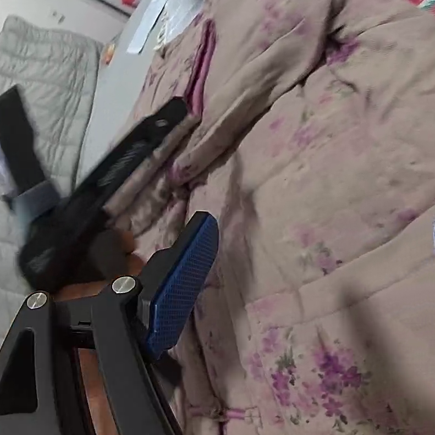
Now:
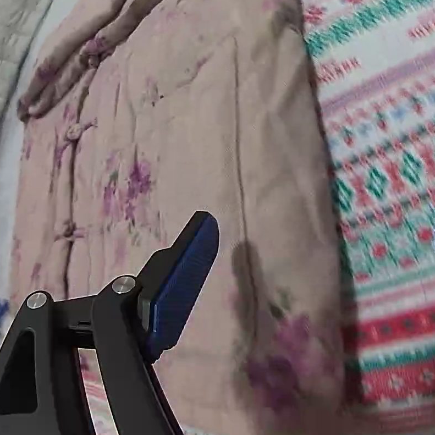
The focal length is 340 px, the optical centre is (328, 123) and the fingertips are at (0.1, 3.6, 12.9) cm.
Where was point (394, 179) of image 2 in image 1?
out of view
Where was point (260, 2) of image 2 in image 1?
out of view
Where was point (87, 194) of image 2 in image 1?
[234, 370]
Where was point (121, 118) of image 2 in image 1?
[268, 285]
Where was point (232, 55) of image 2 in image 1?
out of view
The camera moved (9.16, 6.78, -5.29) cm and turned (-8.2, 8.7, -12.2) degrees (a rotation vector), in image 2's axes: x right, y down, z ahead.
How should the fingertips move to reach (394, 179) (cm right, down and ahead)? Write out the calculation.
Match in image 1: out of view, so can't triangulate
Depth by eye ~ 15.9 cm
Right of the camera = (x - centre x) * depth / focal length = (394 - 328) * 15.9 / 340 = 3.1 cm
Down from the camera = (y - centre y) * depth / focal length = (179 - 123) * 15.9 / 340 = 2.6 cm
Offset = (right, down, depth) - fingertips = (3.1, 2.6, 15.9) - (0.1, 3.6, 12.9) = (3.0, -1.0, 3.0) cm
Between the fingers? no
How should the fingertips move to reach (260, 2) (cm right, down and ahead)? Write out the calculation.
Match in image 1: out of view, so can't triangulate
Depth by eye ~ 20.3 cm
Right of the camera ~ -4.3 cm
Down from the camera ~ -7.7 cm
Offset = (right, down, depth) - fingertips = (-4.3, -7.7, 20.3) - (0.1, 3.6, 12.9) = (-4.4, -11.3, 7.4) cm
Between the fingers? no
